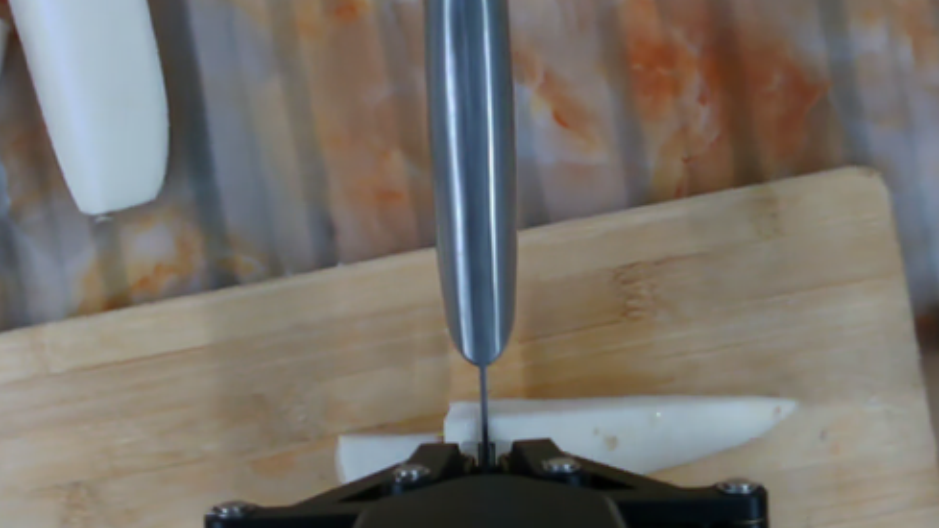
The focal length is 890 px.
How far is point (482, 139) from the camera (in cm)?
14.2
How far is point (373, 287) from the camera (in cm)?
31.8
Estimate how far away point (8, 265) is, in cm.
34.6
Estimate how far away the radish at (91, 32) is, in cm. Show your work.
Physical size ~ 4.5 cm
Edge pixels: (25, 51), (148, 16)
Size in the image = sqrt((148 - 25)**2 + (51 - 16)**2) = 128 px
Distance from the camera = focal length * physical size / size in the image = 890 * 4.5 / 128 = 31.3 cm
